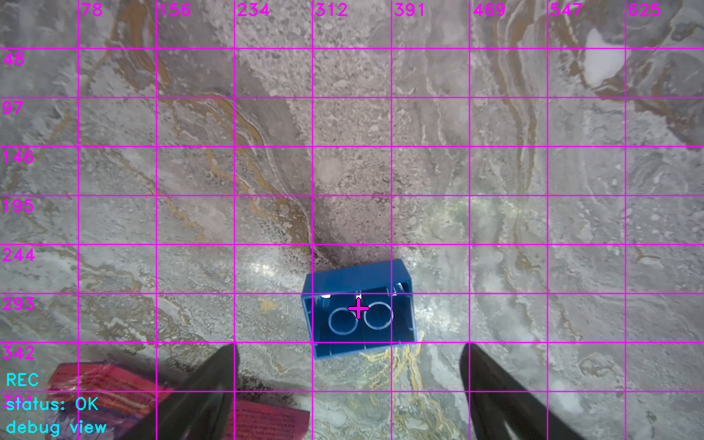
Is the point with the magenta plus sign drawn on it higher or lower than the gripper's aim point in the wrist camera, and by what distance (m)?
On the wrist cam picture, the point with the magenta plus sign drawn on it is away from where the fingers aim, vertically, by 0.003 meters up.

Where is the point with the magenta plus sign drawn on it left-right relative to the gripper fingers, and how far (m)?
The horizontal offset in the image from the tool tip to the point with the magenta plus sign drawn on it is 0.005 meters right.

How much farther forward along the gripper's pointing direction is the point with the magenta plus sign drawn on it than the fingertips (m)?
Measured along the approach axis, the fingertips are short of the point with the magenta plus sign drawn on it by 0.021 meters.

